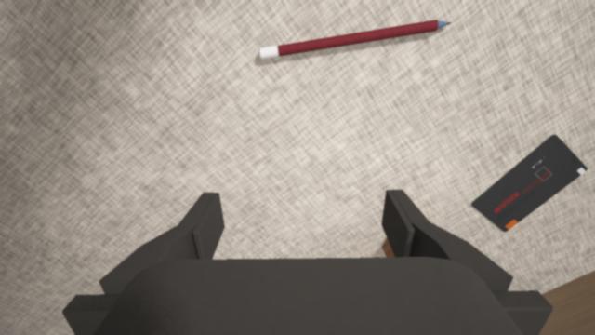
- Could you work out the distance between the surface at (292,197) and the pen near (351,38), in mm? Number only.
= 137
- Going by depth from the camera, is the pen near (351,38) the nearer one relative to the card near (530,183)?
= yes
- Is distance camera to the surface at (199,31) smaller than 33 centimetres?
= yes
